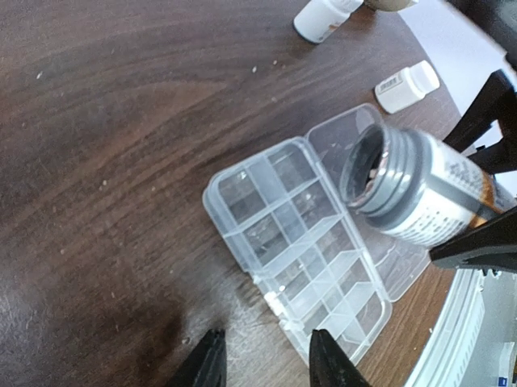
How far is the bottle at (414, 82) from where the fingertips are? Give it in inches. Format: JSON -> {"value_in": 9.2}
